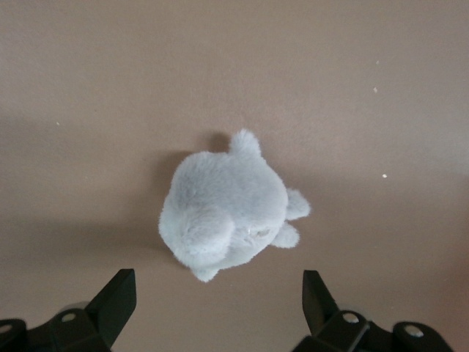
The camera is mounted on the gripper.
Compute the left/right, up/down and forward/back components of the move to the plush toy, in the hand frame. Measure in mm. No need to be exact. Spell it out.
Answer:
six millimetres right, forty-four millimetres up, twelve millimetres forward
